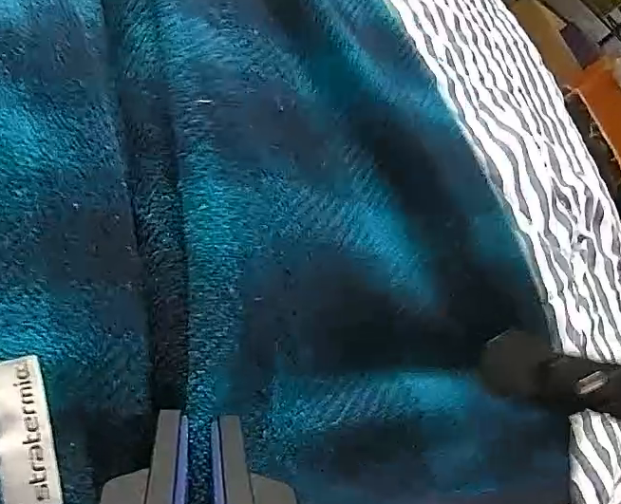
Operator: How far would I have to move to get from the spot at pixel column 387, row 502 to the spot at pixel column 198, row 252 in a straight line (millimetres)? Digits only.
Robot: 80
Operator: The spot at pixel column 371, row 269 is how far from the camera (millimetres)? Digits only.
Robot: 164
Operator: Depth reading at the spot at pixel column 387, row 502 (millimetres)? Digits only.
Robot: 142
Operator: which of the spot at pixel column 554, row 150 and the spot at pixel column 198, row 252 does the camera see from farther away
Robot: spot at pixel column 554, row 150
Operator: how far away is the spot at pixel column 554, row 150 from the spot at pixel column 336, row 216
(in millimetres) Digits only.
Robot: 355
